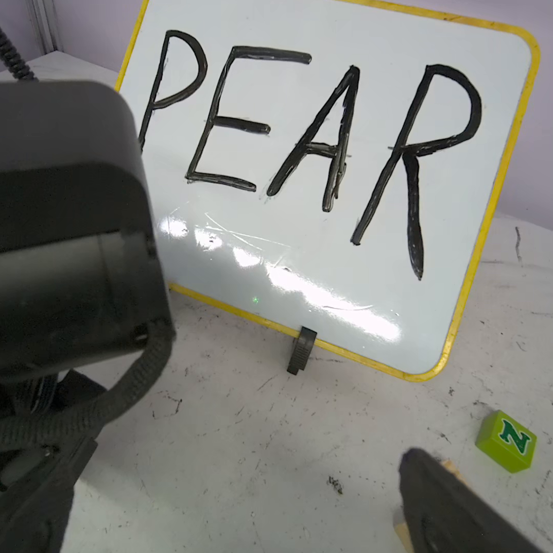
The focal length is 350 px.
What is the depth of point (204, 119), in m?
0.323
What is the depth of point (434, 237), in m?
0.279
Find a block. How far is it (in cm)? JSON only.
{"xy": [506, 439], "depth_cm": 26.4}
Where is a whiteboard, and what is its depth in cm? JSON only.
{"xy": [280, 253], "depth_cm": 30.1}
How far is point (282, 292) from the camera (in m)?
0.297
